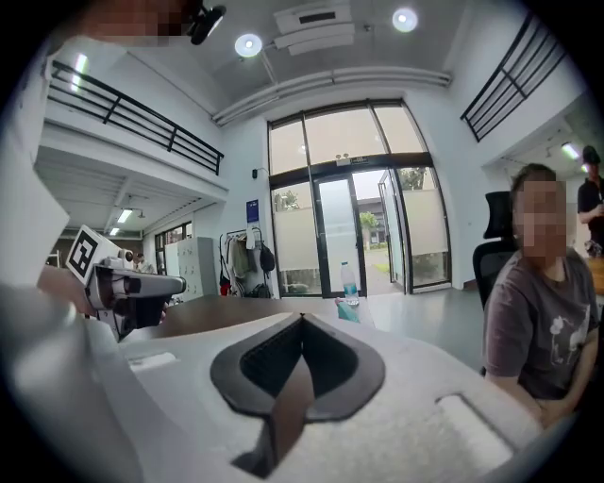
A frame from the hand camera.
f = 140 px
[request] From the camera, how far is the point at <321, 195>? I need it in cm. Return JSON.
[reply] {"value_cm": 271.0}
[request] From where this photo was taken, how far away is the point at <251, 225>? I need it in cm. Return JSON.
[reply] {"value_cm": 272.6}
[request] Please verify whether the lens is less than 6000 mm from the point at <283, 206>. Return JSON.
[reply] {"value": true}
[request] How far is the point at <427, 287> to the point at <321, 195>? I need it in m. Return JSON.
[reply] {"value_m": 2.724}
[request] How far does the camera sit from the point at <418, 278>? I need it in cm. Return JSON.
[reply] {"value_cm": 223.2}
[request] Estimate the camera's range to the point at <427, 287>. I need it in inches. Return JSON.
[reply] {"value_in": 84.8}
